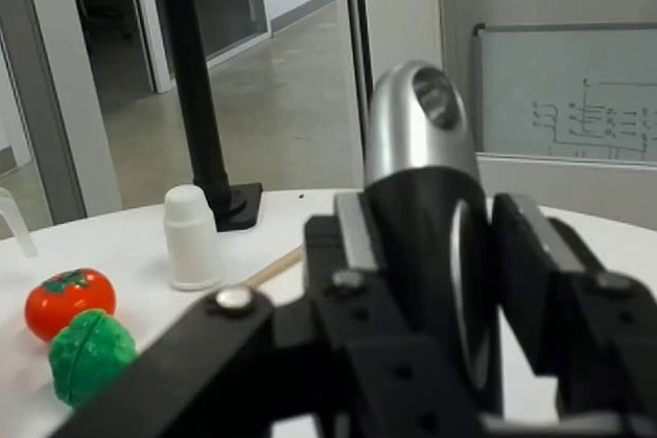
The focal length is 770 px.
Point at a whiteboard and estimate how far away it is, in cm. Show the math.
Pixel: (597, 91)
Edge pixels: (609, 160), (615, 26)
Apparent size = √((615 − 609)² + (160 − 26)²) = 134 px
Actual size ≈ 31.4 cm
Depth = focal length × actual size ÷ apparent size = 770 × 31.4 ÷ 134 = 180.4 cm
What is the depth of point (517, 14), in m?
1.723
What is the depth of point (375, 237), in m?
0.147
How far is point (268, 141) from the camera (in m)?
3.041
